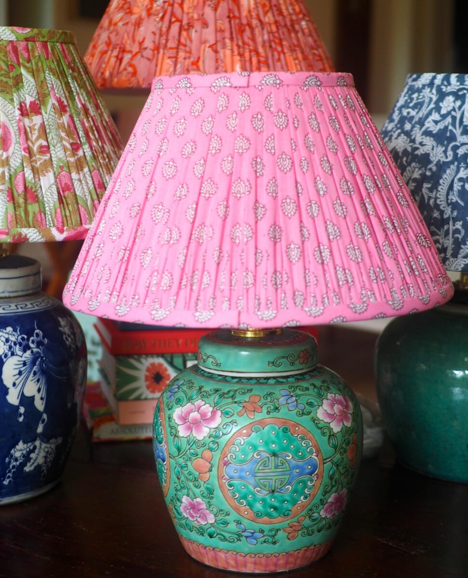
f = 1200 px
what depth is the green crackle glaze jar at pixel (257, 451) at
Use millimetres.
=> about 1042 millimetres
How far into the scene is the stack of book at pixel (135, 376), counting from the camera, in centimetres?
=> about 141.3 centimetres
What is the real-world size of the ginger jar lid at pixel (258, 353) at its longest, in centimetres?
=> about 10.6 centimetres
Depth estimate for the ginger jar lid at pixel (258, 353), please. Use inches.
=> about 42.2 inches
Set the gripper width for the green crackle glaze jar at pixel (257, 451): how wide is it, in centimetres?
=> about 18.3 centimetres
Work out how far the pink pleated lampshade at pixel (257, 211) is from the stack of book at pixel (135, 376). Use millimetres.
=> about 488 millimetres
